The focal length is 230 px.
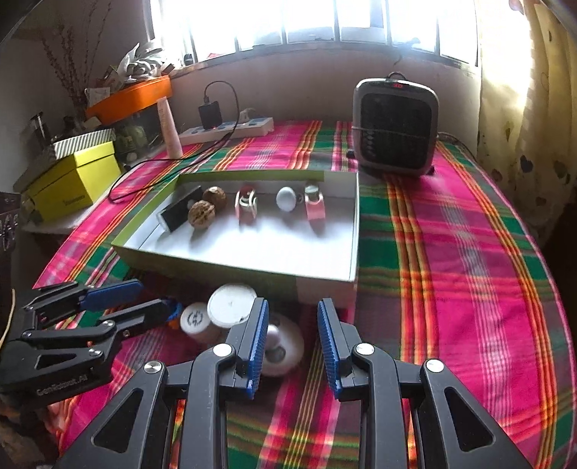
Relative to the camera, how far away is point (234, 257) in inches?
8.49

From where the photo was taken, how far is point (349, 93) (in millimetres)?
522

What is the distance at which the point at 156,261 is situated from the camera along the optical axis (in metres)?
0.19

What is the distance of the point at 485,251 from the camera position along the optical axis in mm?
183

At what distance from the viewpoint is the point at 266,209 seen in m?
0.27

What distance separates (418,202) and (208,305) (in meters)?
0.25

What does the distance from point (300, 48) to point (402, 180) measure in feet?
1.54

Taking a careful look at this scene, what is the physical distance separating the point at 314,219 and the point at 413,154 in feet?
0.56

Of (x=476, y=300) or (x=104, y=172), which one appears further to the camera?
(x=104, y=172)

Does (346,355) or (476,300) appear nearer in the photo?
(346,355)

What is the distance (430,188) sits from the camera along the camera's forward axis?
0.906 feet

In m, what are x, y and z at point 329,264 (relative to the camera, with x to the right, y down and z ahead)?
(0.035, 0.025, 0.197)

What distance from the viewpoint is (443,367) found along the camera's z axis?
5.9 cm

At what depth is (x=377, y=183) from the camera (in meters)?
0.29

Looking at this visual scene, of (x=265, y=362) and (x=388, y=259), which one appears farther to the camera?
(x=388, y=259)

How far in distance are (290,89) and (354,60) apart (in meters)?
0.19

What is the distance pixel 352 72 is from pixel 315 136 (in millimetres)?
246

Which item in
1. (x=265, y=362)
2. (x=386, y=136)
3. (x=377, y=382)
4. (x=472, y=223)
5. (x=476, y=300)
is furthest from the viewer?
(x=386, y=136)

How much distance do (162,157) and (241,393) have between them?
593mm

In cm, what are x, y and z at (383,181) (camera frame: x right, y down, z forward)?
(12.7, -7.2, 29.1)

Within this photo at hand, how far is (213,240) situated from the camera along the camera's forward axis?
0.775 feet

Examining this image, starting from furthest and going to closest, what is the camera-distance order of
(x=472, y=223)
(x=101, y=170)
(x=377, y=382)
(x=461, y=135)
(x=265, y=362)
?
(x=461, y=135)
(x=101, y=170)
(x=472, y=223)
(x=265, y=362)
(x=377, y=382)

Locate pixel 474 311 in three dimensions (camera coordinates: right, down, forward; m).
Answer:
(0.153, 0.061, 0.139)
